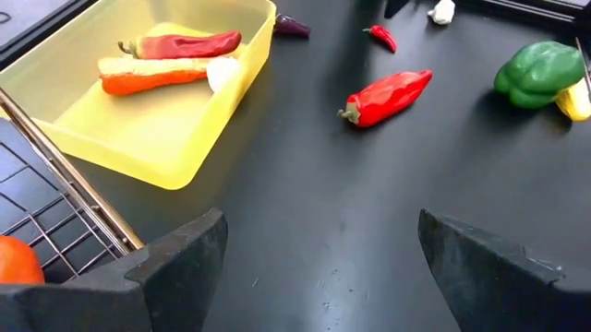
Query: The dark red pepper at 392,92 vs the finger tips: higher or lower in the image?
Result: higher
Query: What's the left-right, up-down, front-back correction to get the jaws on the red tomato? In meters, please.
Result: left: 0.196 m, down: 0.077 m, forward: 0.066 m
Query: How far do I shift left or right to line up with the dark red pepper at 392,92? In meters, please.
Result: right: 0.099 m
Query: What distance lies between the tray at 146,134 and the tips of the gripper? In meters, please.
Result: 0.281 m
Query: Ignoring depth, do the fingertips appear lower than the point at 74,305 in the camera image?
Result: no
